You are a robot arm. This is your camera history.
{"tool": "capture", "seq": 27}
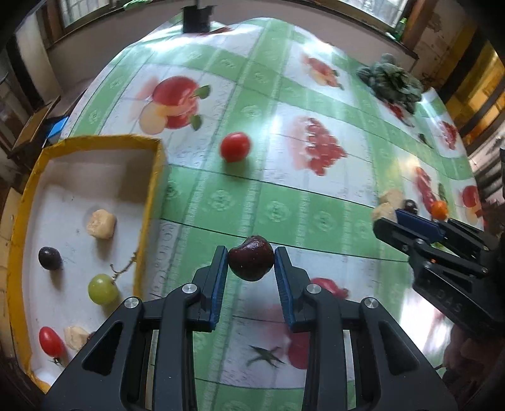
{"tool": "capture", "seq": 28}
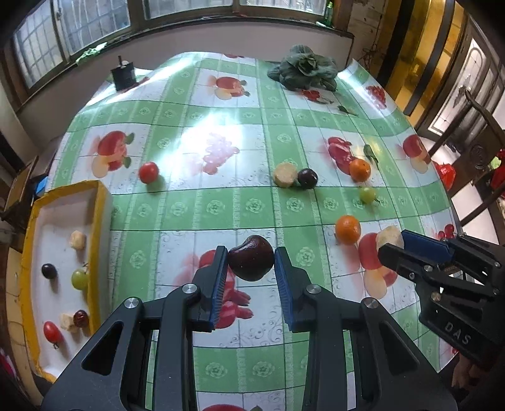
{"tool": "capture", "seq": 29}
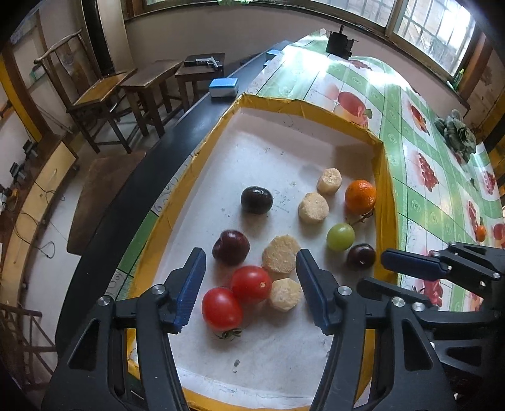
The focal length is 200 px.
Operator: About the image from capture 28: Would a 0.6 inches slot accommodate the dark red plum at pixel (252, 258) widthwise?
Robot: no
